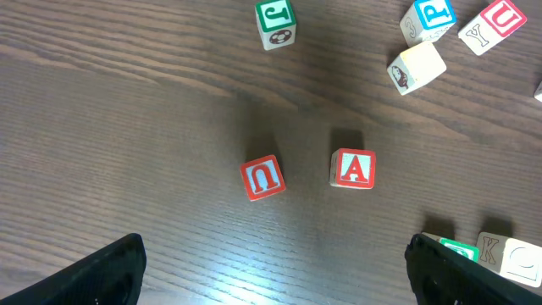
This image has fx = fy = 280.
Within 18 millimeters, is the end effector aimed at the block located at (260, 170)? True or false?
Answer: False
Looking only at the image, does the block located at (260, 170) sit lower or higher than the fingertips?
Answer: In the image, the block located at (260, 170) appears higher than the fingertips.
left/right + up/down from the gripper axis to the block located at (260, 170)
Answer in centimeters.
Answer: The alignment correction needed for the block located at (260, 170) in gripper coordinates is 0.9 centimeters left and 3.6 centimeters down.
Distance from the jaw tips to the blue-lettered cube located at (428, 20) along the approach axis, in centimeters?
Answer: The blue-lettered cube located at (428, 20) is 18.9 centimeters ahead.
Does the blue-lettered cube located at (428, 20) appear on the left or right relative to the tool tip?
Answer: I'd say right.
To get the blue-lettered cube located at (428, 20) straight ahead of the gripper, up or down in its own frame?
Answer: In the gripper's own frame, the vertical direction toward the blue-lettered cube located at (428, 20) is up.
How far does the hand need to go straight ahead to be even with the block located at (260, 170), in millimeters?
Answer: 119 millimeters forward.
